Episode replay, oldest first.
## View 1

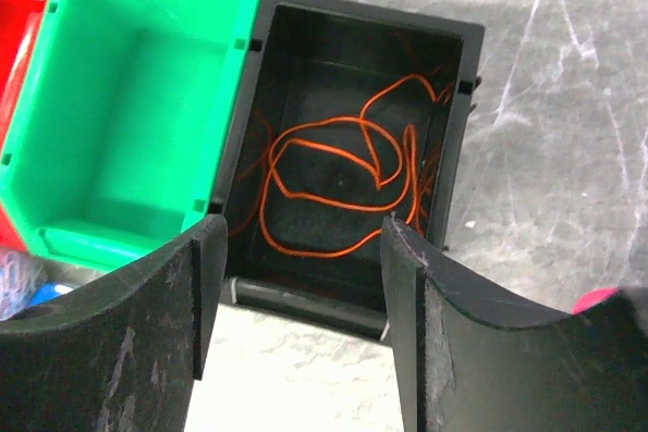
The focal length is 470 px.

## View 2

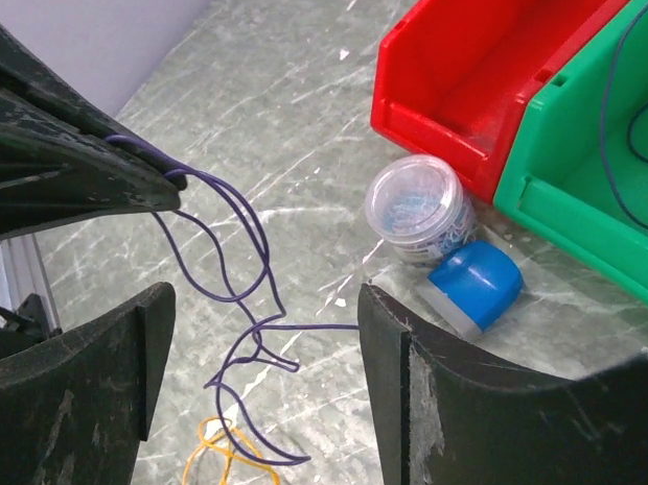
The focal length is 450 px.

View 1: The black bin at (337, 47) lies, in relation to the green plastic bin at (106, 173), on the right side of it in the image.
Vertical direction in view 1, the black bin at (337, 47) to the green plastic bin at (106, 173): down.
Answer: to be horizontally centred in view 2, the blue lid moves left.
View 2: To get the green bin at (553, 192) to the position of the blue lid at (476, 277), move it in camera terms 2.9 centimetres left, 4.7 centimetres down and 2.9 centimetres forward.
